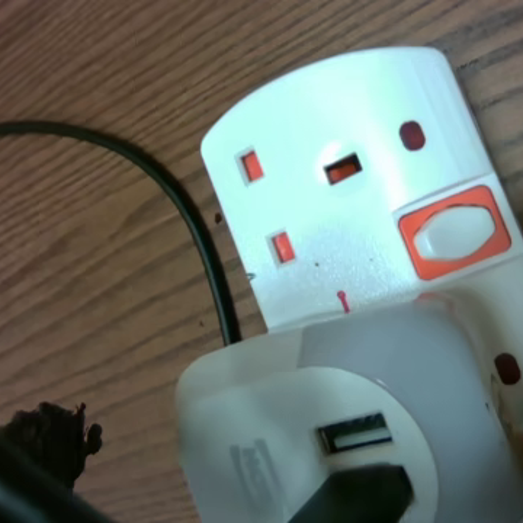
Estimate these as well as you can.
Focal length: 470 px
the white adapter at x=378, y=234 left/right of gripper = right
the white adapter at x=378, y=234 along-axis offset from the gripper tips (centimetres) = 3
